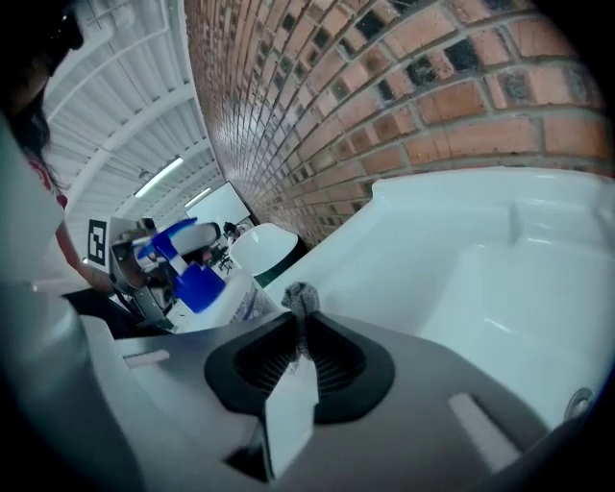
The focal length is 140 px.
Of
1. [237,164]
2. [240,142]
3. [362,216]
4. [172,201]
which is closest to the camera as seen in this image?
[362,216]

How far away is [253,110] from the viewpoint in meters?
0.524

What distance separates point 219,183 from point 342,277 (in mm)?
4708

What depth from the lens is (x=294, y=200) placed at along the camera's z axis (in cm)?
85.0

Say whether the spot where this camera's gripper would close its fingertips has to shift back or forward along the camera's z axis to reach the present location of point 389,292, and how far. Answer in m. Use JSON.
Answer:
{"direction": "forward", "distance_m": 0.052}

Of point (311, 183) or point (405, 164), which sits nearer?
point (405, 164)

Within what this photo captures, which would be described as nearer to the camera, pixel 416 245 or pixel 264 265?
pixel 416 245

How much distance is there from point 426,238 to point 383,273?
8.6 cm

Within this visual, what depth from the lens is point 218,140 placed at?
1501 millimetres

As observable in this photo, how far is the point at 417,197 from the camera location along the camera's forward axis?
231 mm

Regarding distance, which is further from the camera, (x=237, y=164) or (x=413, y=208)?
(x=237, y=164)

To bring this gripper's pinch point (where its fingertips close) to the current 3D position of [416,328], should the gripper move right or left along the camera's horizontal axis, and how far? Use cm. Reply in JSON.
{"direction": "right", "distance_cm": 12.0}

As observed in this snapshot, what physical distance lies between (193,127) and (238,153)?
2.135 meters

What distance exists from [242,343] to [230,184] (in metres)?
3.463

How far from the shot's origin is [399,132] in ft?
0.692

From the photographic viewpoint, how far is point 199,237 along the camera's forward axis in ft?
0.469

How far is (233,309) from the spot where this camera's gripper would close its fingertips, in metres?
0.047

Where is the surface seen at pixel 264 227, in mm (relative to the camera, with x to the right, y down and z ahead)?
(-524, -184, 1852)

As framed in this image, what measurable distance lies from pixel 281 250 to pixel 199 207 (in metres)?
2.740

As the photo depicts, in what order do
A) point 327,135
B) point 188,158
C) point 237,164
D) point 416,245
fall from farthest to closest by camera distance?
point 188,158
point 237,164
point 327,135
point 416,245

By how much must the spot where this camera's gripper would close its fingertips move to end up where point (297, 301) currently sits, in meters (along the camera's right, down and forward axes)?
(0.001, -0.007, -0.001)

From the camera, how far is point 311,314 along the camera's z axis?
97mm

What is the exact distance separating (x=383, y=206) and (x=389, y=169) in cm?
8.9

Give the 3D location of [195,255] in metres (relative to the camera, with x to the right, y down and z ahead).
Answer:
(-0.135, 0.017, 0.154)

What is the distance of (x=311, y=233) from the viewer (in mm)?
963

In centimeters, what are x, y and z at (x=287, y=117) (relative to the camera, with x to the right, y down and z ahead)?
(-5.9, -43.2, 41.4)

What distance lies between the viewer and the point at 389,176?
11.65 inches
